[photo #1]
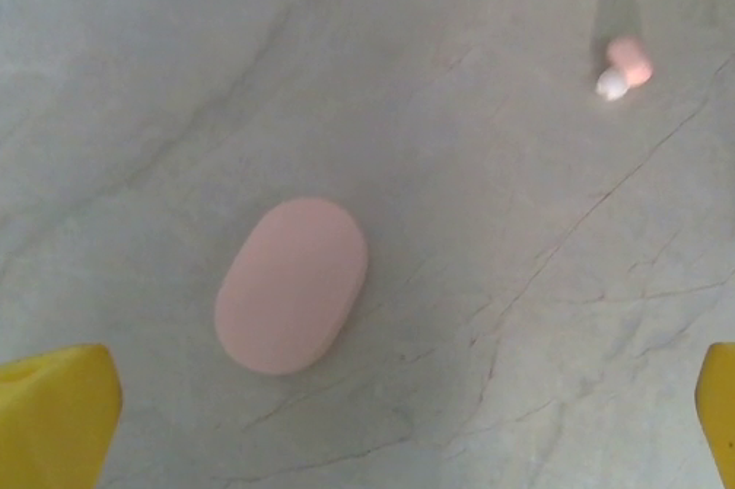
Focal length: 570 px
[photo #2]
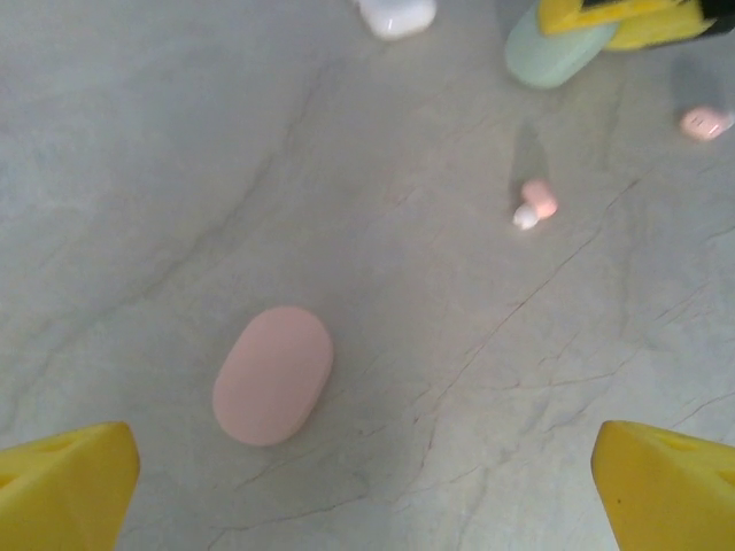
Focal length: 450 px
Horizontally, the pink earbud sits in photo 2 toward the right.
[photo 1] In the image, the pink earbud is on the right.
